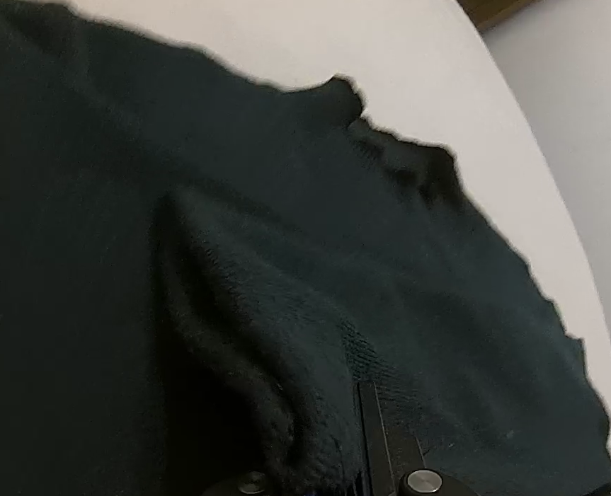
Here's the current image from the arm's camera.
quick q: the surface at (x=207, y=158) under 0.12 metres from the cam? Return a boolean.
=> False
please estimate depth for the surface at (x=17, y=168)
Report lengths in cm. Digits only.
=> 11.8
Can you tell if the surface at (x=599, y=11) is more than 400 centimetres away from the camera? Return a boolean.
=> False
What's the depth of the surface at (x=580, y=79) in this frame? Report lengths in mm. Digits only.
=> 1619
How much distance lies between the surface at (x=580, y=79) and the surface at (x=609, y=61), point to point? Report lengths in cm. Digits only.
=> 18.1
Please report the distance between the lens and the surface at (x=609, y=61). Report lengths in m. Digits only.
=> 1.512
